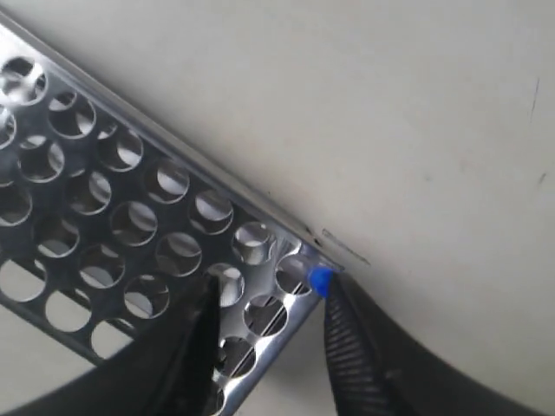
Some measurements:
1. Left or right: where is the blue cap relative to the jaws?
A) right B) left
A)
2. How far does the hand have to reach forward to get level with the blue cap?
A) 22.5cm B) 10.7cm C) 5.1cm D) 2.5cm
C)
